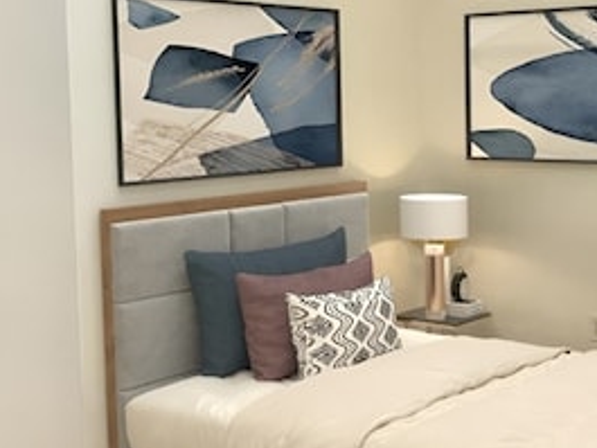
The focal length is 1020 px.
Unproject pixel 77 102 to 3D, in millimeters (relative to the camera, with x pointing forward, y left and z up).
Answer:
(3743, 769, 433)

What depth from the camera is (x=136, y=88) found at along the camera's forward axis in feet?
12.8

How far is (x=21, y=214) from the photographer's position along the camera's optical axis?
3758 millimetres

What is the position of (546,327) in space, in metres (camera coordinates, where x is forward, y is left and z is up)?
(4.84, -1.19, -0.50)

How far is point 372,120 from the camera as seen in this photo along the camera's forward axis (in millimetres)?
4942

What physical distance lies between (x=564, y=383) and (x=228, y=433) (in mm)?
1117

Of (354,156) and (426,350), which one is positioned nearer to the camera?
(426,350)

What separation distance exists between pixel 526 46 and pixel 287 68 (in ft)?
3.84

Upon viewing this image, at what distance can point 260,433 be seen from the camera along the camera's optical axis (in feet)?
10.7

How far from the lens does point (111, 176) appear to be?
388 cm

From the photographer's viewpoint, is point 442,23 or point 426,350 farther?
point 442,23

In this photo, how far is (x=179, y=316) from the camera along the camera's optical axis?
398 centimetres

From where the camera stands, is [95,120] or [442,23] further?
[442,23]

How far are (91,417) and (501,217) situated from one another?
219 cm

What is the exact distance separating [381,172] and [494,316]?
0.91 m

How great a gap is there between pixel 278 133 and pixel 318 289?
0.82 meters

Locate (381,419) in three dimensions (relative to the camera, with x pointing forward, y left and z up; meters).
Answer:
(3.11, -0.26, -0.59)

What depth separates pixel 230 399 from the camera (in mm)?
3619

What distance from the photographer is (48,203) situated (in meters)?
3.76

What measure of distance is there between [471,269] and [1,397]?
7.65ft

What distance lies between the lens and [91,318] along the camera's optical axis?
383 centimetres
